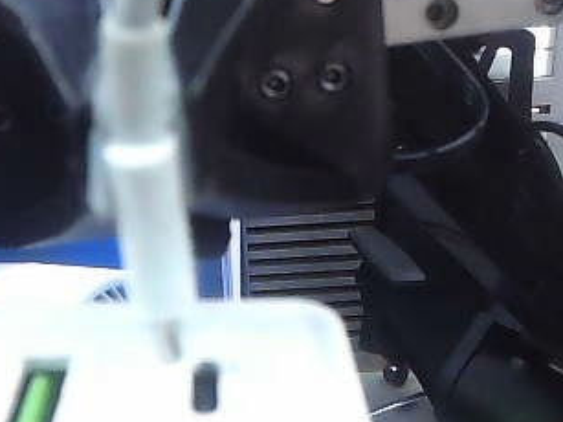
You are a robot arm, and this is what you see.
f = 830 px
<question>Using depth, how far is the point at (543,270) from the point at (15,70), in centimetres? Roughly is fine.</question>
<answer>about 26 centimeters</answer>
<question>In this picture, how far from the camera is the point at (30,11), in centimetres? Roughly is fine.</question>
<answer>about 12 centimeters</answer>
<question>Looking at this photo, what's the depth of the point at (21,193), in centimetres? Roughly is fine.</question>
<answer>about 14 centimeters</answer>
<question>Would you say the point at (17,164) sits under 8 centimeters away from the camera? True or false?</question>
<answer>false</answer>
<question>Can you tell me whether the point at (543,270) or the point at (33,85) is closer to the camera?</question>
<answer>the point at (33,85)</answer>
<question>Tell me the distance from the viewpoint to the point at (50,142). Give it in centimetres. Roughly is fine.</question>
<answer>about 14 centimeters</answer>
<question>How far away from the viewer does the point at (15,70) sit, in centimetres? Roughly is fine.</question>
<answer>about 14 centimeters</answer>
